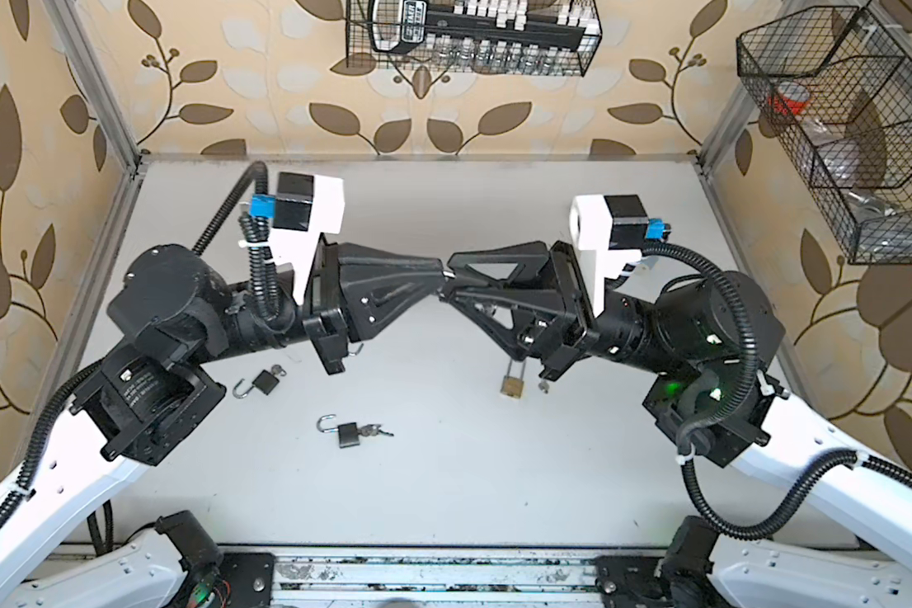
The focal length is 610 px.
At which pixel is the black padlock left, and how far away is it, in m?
(266, 380), 0.934 m
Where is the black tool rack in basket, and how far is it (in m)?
(401, 21), 0.866 m
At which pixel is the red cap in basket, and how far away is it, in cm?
(791, 98), 89.0 cm
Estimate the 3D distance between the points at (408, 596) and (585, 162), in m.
0.86
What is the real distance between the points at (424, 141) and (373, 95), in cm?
15.8
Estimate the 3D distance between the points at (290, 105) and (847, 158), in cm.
88.5
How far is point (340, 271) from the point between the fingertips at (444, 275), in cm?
8.2
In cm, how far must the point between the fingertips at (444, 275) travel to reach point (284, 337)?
13.1
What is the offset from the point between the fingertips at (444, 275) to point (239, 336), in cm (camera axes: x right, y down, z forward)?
-15.6, 4.5, -1.4
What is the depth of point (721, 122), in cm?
118.1
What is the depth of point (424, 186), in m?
1.23
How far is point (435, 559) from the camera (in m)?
0.78
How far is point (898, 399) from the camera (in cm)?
81.1
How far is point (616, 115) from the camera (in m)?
1.19
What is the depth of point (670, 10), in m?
1.02
